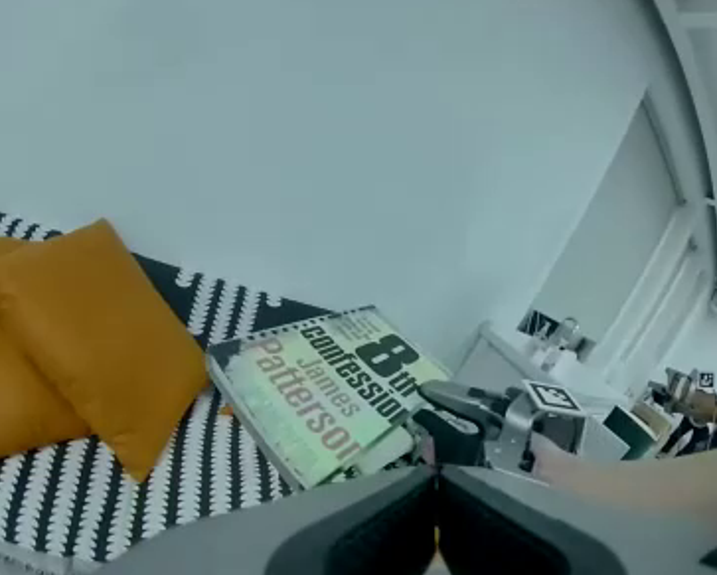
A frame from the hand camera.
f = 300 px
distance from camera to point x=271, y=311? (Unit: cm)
Along the camera's viewing axis, point x=271, y=311 is 94.0 centimeters out.
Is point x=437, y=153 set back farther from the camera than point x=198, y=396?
yes
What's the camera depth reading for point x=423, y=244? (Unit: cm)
Point x=423, y=244 sits 106.7 centimeters from the camera.
